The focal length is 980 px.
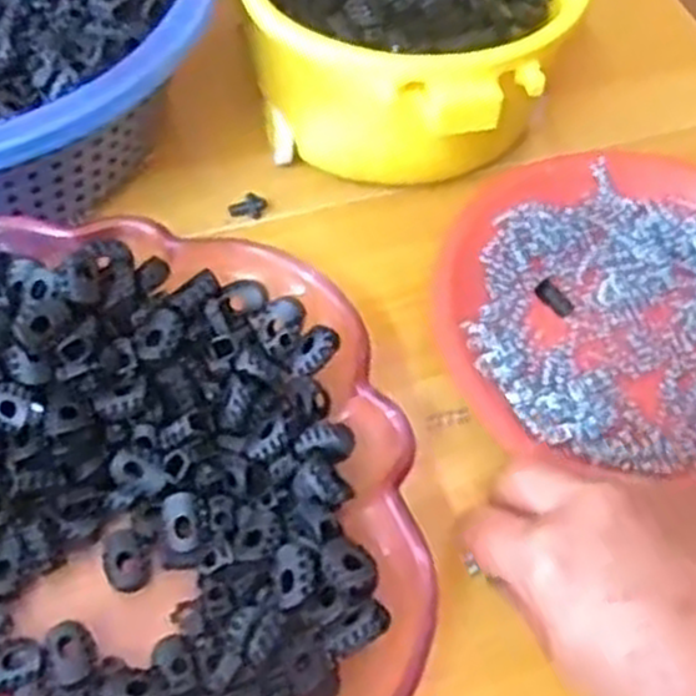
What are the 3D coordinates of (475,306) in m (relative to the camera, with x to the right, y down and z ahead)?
(0.058, -0.019, 0.442)

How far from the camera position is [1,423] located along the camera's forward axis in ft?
1.225

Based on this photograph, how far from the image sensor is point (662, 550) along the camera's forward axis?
0.315 metres

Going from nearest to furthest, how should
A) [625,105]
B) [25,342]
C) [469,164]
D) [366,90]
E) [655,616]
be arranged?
[655,616]
[25,342]
[366,90]
[469,164]
[625,105]

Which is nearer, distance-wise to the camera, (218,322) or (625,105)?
(218,322)

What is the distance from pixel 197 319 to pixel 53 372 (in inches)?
2.27

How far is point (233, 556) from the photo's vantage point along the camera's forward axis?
0.366 metres

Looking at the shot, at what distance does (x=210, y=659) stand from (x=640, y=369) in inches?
8.84

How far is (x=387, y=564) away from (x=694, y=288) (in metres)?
0.214

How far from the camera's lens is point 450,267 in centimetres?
44.3

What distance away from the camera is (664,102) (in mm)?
563

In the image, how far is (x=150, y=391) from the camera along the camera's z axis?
1.273ft

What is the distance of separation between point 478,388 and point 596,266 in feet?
0.336

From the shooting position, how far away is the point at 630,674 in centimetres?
30.7

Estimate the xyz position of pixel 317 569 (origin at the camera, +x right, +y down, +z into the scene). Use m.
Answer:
(-0.010, 0.076, 0.346)

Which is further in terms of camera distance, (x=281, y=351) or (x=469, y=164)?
(x=469, y=164)

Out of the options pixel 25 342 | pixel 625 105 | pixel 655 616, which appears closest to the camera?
pixel 655 616

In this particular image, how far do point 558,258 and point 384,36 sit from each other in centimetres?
13.4

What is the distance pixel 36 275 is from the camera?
0.386m

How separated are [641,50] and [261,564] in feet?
1.317

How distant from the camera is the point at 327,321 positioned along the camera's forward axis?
0.391m

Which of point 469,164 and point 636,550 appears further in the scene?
point 469,164

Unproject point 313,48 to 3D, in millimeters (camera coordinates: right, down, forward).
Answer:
(-15, -128, 409)
